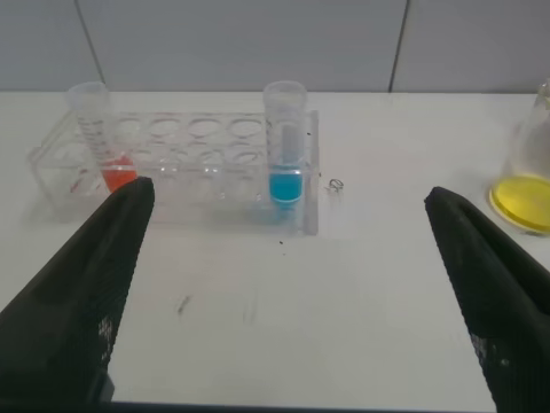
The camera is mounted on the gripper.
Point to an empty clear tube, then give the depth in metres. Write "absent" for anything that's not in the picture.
absent

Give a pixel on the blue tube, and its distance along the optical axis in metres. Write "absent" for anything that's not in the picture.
<288, 192>, 0.310 m

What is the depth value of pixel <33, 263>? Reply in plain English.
Estimated at 0.326 m.

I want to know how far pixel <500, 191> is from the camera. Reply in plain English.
About 0.344 m.

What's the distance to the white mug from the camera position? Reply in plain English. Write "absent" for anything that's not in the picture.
absent

